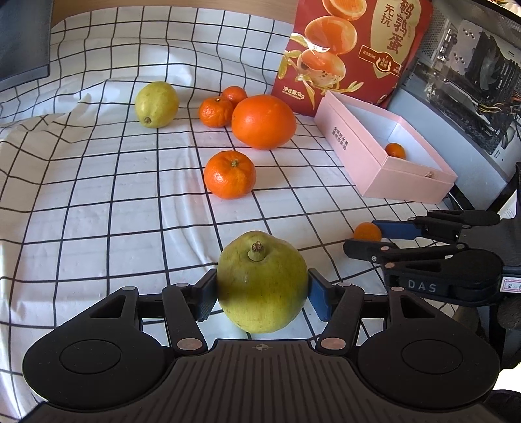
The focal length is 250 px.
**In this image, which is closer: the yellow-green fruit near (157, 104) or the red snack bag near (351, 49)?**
For the yellow-green fruit near (157, 104) versus the red snack bag near (351, 49), closer to the camera is the yellow-green fruit.

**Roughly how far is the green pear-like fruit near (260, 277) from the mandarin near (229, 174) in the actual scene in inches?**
The straight-line distance between the green pear-like fruit near (260, 277) and the mandarin near (229, 174) is 4.7 inches.

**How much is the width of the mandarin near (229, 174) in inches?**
The real-world width of the mandarin near (229, 174) is close to 1.9 inches.

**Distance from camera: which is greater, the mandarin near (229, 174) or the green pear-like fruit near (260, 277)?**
Of the mandarin near (229, 174) and the green pear-like fruit near (260, 277), the one with the larger depth is the mandarin.

